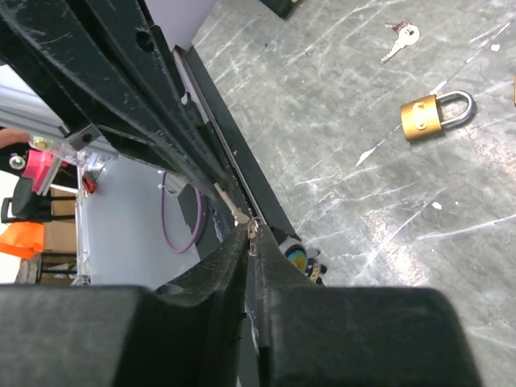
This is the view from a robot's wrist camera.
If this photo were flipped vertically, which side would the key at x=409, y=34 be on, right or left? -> right
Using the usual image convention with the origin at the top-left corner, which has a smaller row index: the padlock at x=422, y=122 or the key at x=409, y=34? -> the key
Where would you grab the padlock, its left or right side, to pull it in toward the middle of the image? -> left
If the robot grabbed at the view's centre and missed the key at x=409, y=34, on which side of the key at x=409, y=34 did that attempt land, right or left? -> left
